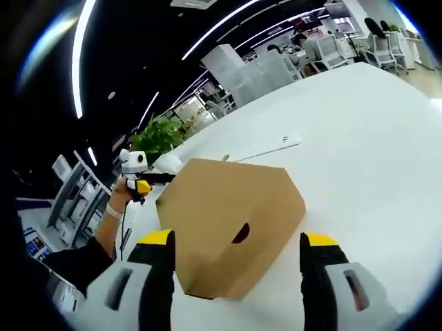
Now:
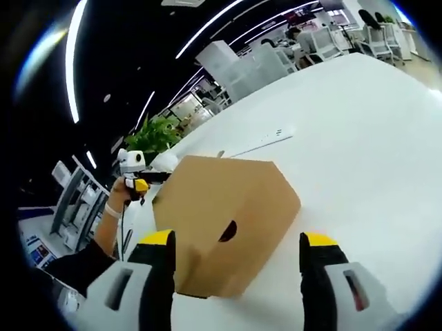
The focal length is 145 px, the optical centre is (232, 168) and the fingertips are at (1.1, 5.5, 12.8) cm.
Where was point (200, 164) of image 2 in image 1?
[208, 167]
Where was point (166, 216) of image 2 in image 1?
[172, 219]
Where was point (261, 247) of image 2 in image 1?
[268, 250]
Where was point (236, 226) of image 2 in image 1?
[249, 228]
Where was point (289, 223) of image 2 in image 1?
[294, 228]
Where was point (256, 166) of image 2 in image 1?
[267, 172]
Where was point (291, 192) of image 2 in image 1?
[299, 197]
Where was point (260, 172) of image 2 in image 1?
[270, 177]
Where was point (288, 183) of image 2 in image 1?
[297, 189]
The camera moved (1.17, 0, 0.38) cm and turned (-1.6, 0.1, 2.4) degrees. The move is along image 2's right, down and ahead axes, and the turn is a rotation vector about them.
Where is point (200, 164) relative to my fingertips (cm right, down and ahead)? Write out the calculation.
In image 1: (208, 167)
Lens distortion: small
With the camera's turn undone = (208, 167) rotated by (1.6, -0.1, -2.4) degrees = (208, 164)
Parallax in x = 208 − 200 = 8 px, too small to triangulate
Estimated depth ≈ 25.7 cm
Right of the camera = (x − centre x) × depth ÷ focal length = (200 − 232) × 25.7 ÷ 145 = -5.7 cm
Down from the camera = (y − centre y) × depth ÷ focal length = (164 − 168) × 25.7 ÷ 145 = -0.7 cm
Offset = (right, down, depth) − fingertips = (-5.7, -0.7, 25.7) − (1.1, 5.5, 12.8) = (-6.8, -6.2, 12.9) cm
Between the fingers? no
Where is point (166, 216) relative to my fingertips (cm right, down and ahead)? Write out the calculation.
In image 1: (172, 219)
Lens distortion: too large to triangulate
Estimated depth ≈ 21.0 cm
Right of the camera ≈ -10.7 cm
Down from the camera ≈ 7.8 cm
Offset = (right, down, depth) − fingertips = (-10.7, 7.8, 21.0) − (1.1, 5.5, 12.8) = (-11.8, 2.3, 8.2) cm
Between the fingers? no
